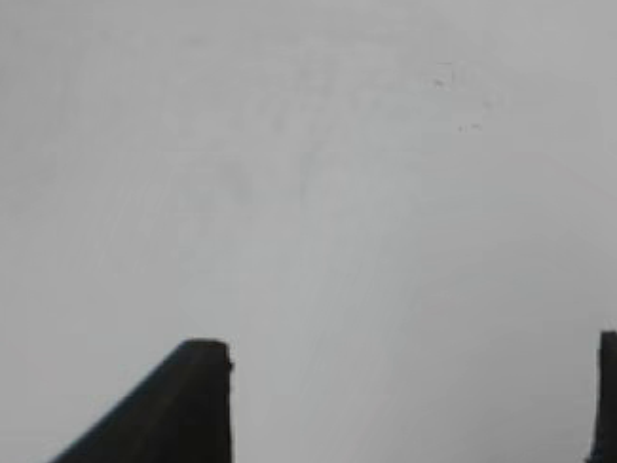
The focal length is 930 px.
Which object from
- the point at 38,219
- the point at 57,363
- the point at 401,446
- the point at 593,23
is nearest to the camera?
the point at 401,446

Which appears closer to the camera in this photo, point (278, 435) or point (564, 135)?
point (278, 435)

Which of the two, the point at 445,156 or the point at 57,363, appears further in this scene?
the point at 445,156

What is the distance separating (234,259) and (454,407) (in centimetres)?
11.8

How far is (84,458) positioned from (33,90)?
0.423m

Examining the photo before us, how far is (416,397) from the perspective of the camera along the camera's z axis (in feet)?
1.230

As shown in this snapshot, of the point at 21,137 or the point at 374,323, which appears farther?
the point at 21,137

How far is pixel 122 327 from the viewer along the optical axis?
40.4cm

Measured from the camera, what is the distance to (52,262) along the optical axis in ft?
1.396

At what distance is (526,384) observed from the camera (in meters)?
0.374

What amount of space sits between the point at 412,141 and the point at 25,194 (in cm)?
18.1

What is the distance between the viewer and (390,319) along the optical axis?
396 mm

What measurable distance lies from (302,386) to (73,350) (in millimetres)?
96

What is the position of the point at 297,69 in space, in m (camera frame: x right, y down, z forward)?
(-0.006, -0.084, 0.486)

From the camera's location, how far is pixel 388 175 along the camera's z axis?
441 millimetres

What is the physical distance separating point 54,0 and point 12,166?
0.377 ft

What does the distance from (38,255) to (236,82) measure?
0.130 metres

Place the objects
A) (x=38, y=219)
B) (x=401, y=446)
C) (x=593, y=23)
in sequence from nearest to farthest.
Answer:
(x=401, y=446) < (x=38, y=219) < (x=593, y=23)

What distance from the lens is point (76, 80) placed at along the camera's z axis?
490 mm

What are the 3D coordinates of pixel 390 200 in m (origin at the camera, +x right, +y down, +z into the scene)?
(0.038, -0.015, 0.433)

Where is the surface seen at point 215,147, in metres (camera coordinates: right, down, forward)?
(-0.044, -0.041, 0.458)

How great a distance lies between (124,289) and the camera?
1.361ft

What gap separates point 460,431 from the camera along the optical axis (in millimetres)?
365
